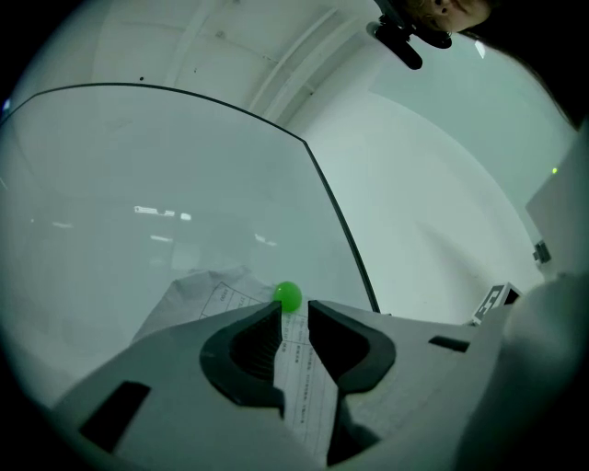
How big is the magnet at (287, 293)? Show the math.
True size ≈ 3.0 cm
Endpoints: (287, 281), (287, 313)
Apparent size = 313 - 281 = 32 px
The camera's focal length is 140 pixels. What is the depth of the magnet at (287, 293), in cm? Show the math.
Depth = focal length × true size / apparent size = 140 × 3.0 / 32 = 13.1 cm
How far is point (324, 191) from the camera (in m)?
0.317
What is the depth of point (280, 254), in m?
0.158
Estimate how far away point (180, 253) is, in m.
0.098
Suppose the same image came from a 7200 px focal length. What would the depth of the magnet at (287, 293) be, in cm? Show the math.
Depth = focal length × true size / apparent size = 7200 × 3.0 / 32 = 675.0 cm
